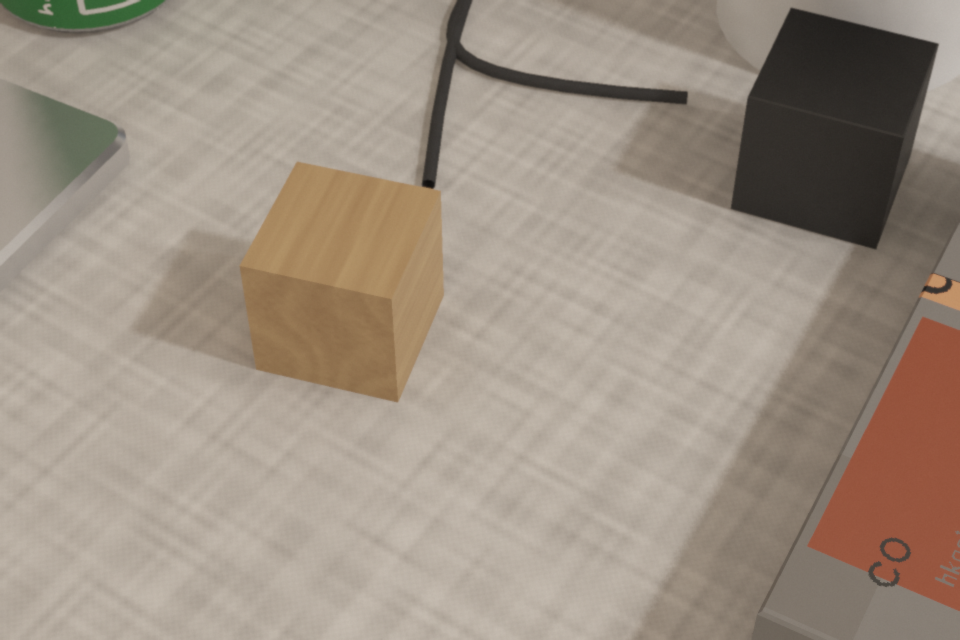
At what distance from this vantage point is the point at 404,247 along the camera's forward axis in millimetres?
422

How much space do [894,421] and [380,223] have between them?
0.14m

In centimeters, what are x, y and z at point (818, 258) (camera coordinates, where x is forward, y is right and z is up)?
(47.6, 9.7, 1.8)

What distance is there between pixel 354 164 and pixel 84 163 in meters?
0.08

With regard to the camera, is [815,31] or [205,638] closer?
[205,638]

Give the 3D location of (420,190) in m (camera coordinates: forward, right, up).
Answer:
(0.437, -0.016, 0.034)

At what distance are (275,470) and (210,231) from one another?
0.09 m

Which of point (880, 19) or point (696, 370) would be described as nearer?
point (696, 370)

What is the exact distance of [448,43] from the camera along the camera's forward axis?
536mm

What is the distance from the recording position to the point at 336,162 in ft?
1.65

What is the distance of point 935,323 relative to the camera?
1.352ft

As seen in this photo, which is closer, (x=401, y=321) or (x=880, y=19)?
(x=401, y=321)

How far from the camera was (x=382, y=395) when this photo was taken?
1.444ft

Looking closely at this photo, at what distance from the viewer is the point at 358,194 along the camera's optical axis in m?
0.44

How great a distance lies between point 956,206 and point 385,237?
0.18 m

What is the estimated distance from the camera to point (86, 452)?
430 mm

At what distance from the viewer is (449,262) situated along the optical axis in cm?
47.5
